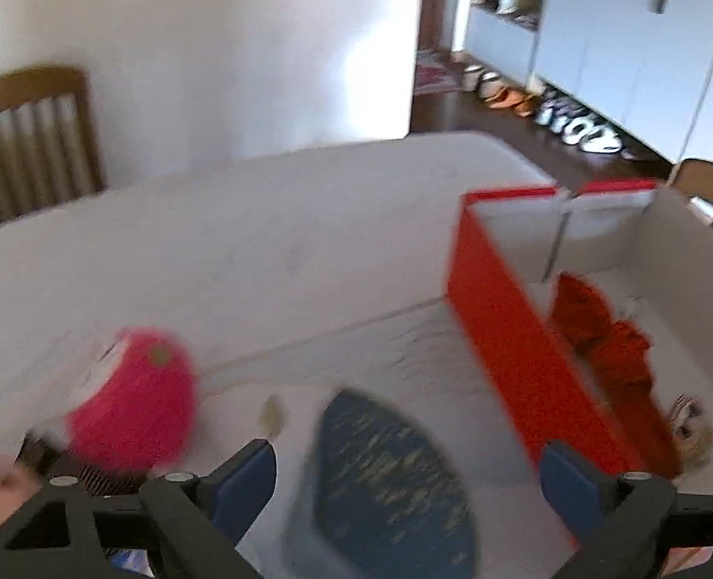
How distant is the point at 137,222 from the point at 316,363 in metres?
0.281

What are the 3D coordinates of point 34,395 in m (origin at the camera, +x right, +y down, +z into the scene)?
(-0.273, 0.083, 0.375)

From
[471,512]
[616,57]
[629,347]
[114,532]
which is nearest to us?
[114,532]

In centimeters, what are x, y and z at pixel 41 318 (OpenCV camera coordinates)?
(-30.2, 2.3, 43.5)

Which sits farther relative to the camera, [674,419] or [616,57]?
[616,57]

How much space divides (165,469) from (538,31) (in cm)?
277.5

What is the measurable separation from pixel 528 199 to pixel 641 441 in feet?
0.677

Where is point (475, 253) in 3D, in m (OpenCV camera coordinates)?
(0.087, -0.027, 0.379)

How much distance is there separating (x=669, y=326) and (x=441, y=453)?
26.5 cm

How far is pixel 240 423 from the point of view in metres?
0.367

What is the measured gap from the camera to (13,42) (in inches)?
35.18

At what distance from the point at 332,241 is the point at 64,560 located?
463 millimetres

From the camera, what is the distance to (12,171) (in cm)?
102.2

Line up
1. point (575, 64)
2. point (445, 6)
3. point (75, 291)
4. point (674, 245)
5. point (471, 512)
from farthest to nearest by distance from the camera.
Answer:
1. point (445, 6)
2. point (575, 64)
3. point (75, 291)
4. point (674, 245)
5. point (471, 512)

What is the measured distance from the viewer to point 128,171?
1244mm

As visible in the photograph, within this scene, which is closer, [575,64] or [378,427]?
[378,427]

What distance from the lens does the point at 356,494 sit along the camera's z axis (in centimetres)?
32.8

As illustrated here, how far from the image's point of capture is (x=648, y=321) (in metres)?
0.440

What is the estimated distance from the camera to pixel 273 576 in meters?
0.285

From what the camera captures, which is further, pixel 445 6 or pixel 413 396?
pixel 445 6

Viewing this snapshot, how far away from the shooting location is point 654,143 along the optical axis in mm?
1974

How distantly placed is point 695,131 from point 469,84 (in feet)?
4.363

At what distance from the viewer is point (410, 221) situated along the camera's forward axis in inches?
21.45
